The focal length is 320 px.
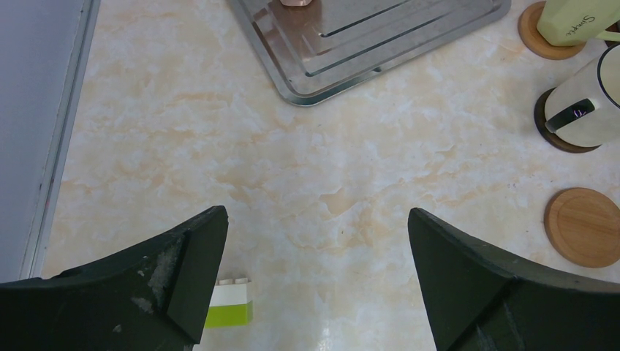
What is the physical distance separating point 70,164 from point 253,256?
24.7 centimetres

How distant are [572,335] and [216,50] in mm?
444

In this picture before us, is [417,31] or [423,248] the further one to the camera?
[417,31]

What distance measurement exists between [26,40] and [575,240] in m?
0.690

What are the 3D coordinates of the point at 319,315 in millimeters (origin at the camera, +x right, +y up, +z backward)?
(4, -148, -333)

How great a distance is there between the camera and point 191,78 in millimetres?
404

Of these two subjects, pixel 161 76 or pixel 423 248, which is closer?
pixel 423 248

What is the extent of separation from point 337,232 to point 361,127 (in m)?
0.131

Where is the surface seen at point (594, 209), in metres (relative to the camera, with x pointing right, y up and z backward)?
(0.321, -0.039, -0.359)

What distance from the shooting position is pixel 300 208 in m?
0.362

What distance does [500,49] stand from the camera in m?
0.421

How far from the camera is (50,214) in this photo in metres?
0.358

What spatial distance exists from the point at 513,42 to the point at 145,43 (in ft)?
1.627

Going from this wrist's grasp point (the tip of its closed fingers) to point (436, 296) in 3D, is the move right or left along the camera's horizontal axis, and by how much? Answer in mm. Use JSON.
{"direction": "right", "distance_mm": 44}

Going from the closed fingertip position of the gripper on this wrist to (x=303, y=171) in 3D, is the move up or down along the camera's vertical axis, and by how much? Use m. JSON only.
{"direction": "up", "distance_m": 0.024}

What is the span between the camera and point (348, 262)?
347 millimetres

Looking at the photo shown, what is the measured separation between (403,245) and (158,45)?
1.316 ft

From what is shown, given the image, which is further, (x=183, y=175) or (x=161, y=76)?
(x=161, y=76)

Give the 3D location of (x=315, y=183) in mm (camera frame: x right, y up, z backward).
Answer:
(0, -10, -370)

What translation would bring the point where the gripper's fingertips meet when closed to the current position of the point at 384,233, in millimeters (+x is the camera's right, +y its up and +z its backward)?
(78, -46, -206)

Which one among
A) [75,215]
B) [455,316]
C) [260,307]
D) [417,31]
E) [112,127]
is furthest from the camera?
[417,31]

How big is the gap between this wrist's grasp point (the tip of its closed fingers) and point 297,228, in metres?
0.212

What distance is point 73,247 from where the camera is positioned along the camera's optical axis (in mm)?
347

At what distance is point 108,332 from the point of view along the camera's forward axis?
0.066 meters

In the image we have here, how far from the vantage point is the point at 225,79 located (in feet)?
1.325

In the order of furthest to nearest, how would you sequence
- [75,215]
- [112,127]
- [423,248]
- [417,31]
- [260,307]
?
[417,31] → [112,127] → [75,215] → [260,307] → [423,248]

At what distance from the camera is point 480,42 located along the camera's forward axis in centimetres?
42.3
